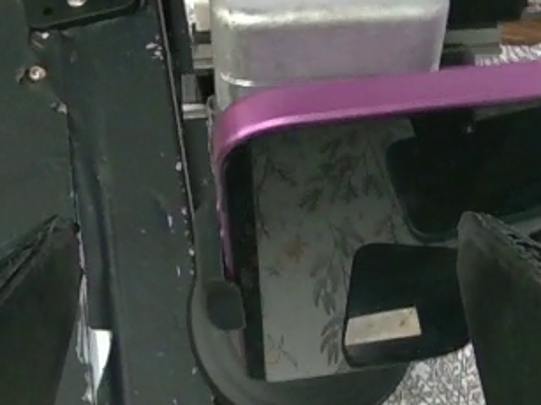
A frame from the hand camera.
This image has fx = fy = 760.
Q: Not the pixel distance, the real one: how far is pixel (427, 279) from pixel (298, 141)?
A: 5.9 centimeters
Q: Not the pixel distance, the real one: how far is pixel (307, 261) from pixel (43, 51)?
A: 34.3 centimeters
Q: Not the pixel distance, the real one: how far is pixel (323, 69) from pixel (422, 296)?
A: 6.8 centimeters
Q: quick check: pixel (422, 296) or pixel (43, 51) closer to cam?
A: pixel (422, 296)
